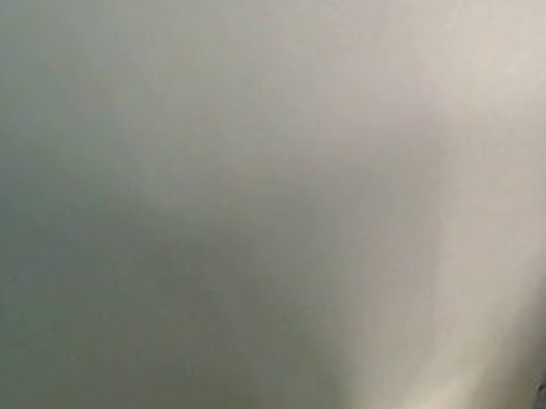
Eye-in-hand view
Operator: Between pixel (85,285) and pixel (422,278), which is further from where the shot was taken?
A) pixel (85,285)
B) pixel (422,278)
Robot: B
Operator: Can you tell how far pixel (336,56) is from the camera?
A) 1 centimeter
B) 4 centimeters
C) 2 centimeters
D) 8 centimeters
Robot: D
Operator: Guess how far pixel (285,89) is from the lens.
A) 8 centimeters
B) 4 centimeters
Robot: A
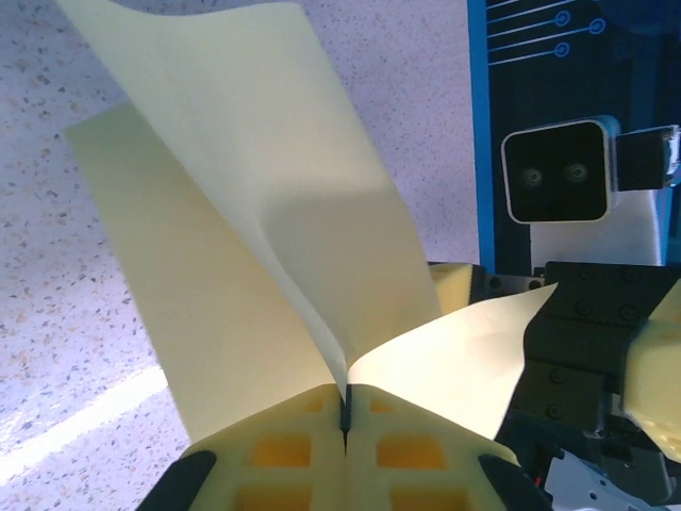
Operator: Between pixel (553,493) and pixel (109,393), which is further from where the shot was taken?
A) pixel (109,393)
B) pixel (553,493)
Robot: B
Operator: Can you tell how far pixel (56,450) is from the camera?
A) 12 centimeters
B) 7 centimeters
C) 21 centimeters
D) 4 centimeters
Robot: C
Operator: Guess how far pixel (30,37) is from the lens.
A) 27 centimeters
B) 18 centimeters
Robot: B
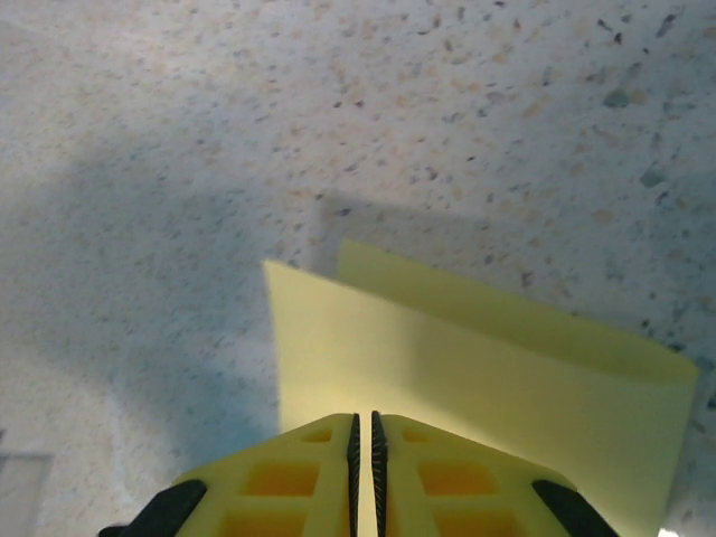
Operator: Between pixel (469,396) and pixel (79,148), which is further from where the shot was taken?
A) pixel (79,148)
B) pixel (469,396)
Robot: A
Operator: Can you tell how far pixel (576,365) is from the camera?
A) 25 centimeters
B) 9 centimeters
C) 6 centimeters
D) 15 centimeters
Robot: B
Operator: Guess how far pixel (179,129) is from the lens.
A) 31 centimeters
B) 52 centimeters
C) 11 centimeters
D) 18 centimeters
Robot: D
